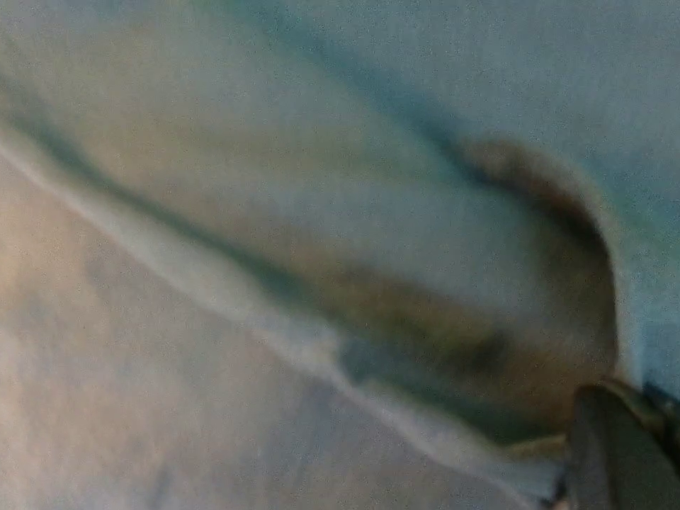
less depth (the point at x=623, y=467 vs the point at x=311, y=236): The point at x=623, y=467
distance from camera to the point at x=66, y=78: 6.5in
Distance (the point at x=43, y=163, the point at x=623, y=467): 5.6in
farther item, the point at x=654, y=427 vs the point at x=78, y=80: The point at x=78, y=80
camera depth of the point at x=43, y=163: 6.3in
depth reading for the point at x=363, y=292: 5.8in
